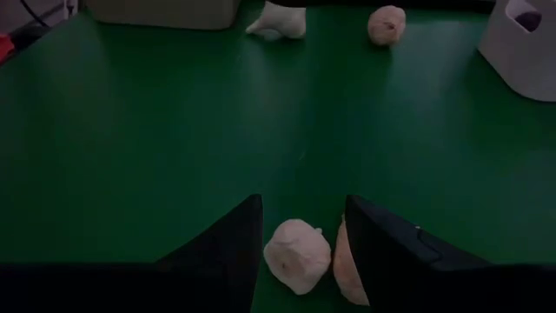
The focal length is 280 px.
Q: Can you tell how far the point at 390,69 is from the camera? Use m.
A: 0.311
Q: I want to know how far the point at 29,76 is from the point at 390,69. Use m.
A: 0.374
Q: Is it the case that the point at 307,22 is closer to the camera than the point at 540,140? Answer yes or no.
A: no
